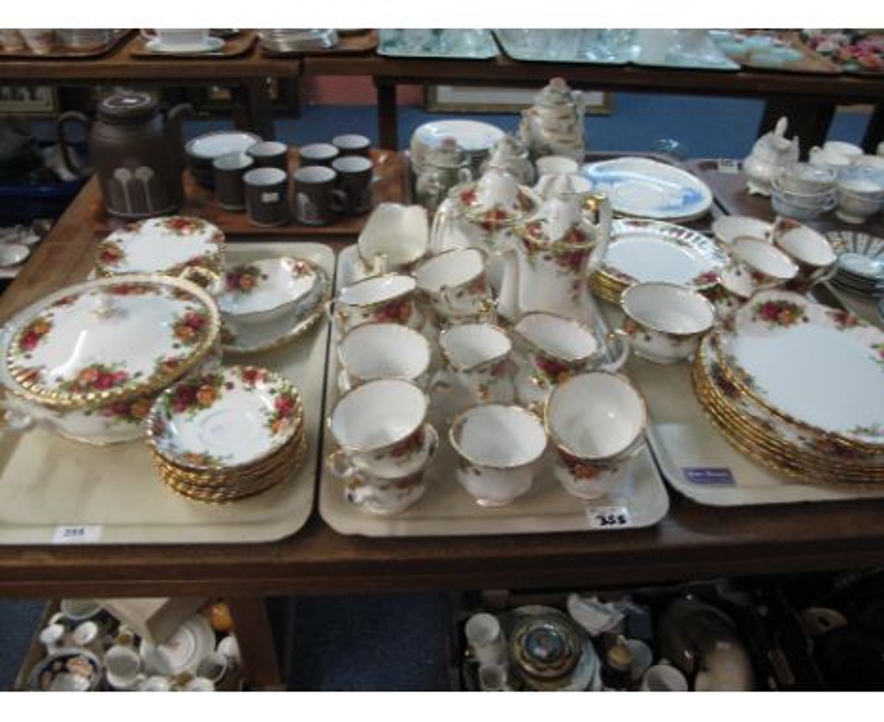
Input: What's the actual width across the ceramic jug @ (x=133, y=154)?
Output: 0.17 meters
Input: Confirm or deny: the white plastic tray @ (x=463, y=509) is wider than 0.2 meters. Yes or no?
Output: Yes
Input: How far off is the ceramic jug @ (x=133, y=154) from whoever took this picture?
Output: 1.44 meters
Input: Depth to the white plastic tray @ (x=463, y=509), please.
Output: 1.03 meters
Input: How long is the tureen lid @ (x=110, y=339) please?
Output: 0.21 meters
